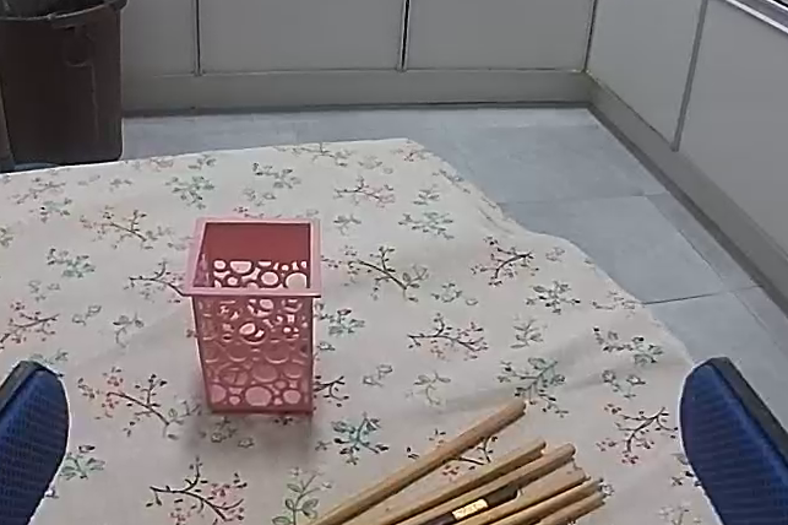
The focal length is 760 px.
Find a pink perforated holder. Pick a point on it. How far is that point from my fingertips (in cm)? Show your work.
Where the fingertips would meet: pixel (377, 357), depth ~ 13.1 cm
Pink perforated holder: pixel (266, 351), depth ~ 43.9 cm
Ahead = object depth - fingertip depth = 43.9 - 13.1 = 30.8 cm
Right of the fingertips ~ -6.7 cm
Down from the fingertips ~ 7.9 cm
Distance = sqrt(ahead**2 + right**2 + down**2) = sqrt(30.8**2 + (-6.7)**2 + 7.9**2) = 32.5 cm
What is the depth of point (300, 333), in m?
0.434
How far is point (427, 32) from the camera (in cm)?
151.2
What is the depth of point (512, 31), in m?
1.546
